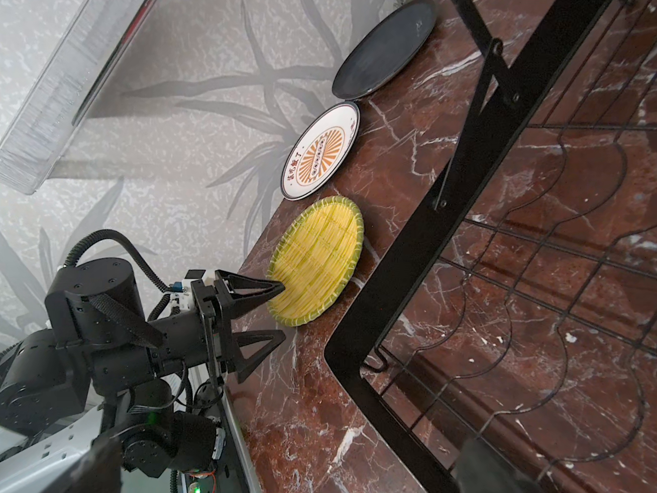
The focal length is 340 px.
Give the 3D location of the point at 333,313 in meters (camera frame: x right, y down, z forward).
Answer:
(0.004, 0.076, 0.409)

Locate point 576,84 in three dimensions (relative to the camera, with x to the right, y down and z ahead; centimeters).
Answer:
(21.6, -13.2, 33.5)

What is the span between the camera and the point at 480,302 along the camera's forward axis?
0.298m

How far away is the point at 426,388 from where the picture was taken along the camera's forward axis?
0.267 metres

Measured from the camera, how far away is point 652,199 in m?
0.256

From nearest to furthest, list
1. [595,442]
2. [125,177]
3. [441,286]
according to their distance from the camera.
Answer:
1. [595,442]
2. [441,286]
3. [125,177]

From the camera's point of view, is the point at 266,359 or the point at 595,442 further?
the point at 266,359

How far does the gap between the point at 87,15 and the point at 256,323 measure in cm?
50.0

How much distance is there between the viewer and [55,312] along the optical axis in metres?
0.259

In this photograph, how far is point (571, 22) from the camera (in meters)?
0.306

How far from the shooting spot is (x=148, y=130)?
0.568 m

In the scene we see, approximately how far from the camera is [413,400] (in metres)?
0.295

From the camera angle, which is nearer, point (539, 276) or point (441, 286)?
point (539, 276)

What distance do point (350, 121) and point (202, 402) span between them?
0.475 meters

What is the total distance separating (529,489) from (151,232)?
2.199ft

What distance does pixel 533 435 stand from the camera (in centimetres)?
23.4

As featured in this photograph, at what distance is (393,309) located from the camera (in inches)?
12.09

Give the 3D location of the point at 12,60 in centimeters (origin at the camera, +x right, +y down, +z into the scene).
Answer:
(-46.5, -25.5, 45.2)

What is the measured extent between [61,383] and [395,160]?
433mm

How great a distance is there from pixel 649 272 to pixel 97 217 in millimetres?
695

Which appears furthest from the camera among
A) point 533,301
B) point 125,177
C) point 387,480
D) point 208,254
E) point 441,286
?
point 208,254

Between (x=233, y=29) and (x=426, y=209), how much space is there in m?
0.505

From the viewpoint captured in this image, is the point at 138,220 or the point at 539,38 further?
the point at 138,220
